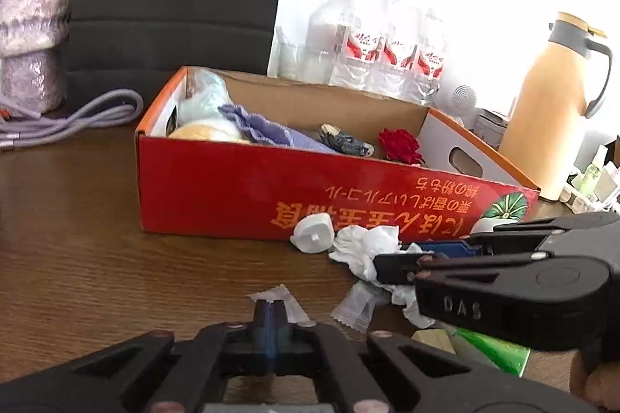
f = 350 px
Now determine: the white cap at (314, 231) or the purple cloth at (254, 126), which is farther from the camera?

the purple cloth

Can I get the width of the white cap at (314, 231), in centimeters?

2.9 centimeters

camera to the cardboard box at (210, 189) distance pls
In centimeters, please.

20.8 centimeters

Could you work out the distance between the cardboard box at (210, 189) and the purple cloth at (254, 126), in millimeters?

105 millimeters

